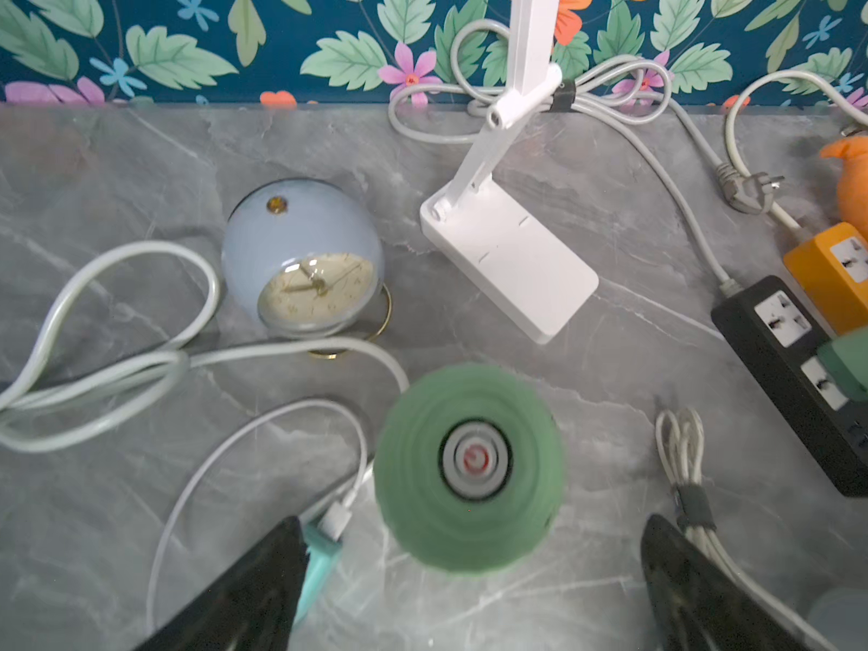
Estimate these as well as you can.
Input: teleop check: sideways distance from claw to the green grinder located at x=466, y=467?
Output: 0.5 centimeters left, more or less.
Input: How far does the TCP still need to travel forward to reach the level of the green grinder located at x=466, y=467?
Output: Close to 4.0 centimeters.
